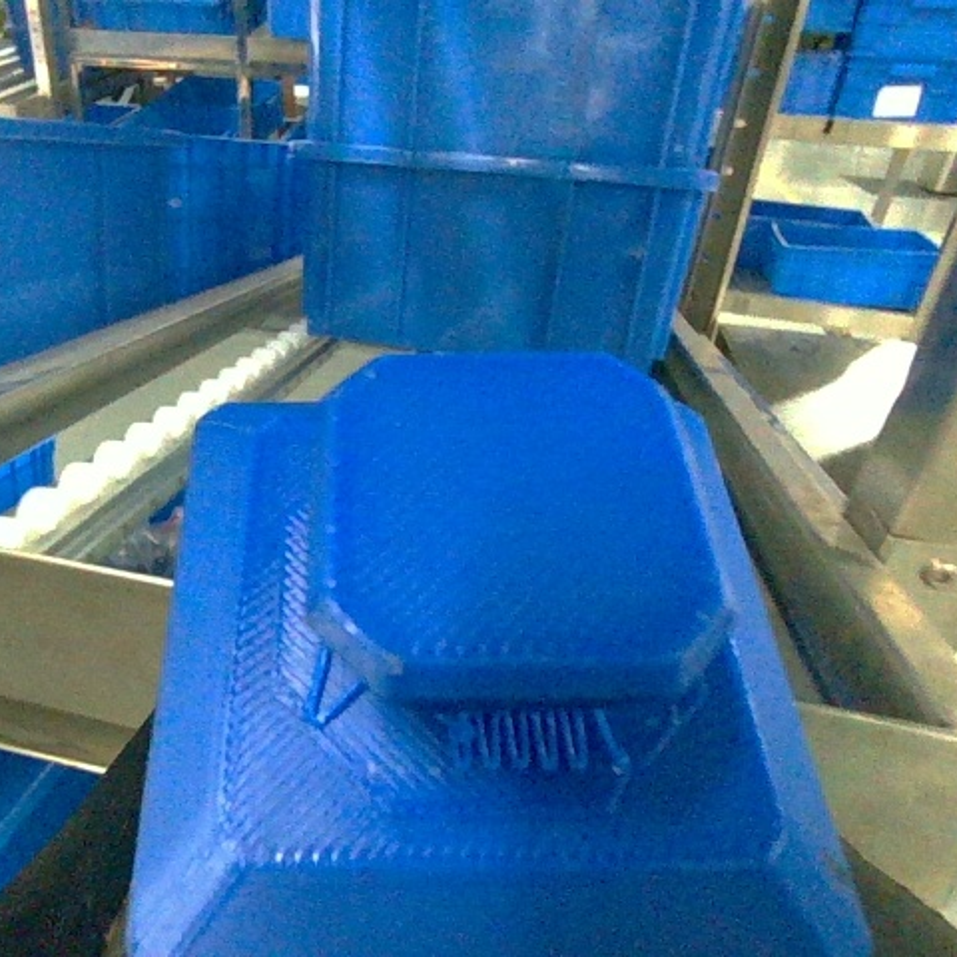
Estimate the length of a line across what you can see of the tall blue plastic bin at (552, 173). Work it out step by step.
Physical size ≈ 33.6 cm
Edge pixels: (299, 156), (715, 185)
Size in the image = √((715 − 299)² + (185 − 156)²) = 417 px
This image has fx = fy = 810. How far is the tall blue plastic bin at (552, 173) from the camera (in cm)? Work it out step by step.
Depth = focal length × physical size / size in the image = 810 × 33.6 / 417 = 65.3 cm
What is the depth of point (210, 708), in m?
0.064
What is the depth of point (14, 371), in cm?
51.3
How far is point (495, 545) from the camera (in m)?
0.063
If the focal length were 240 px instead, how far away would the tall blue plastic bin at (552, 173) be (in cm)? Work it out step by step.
Depth = focal length × physical size / size in the image = 240 × 33.6 / 417 = 19.3 cm
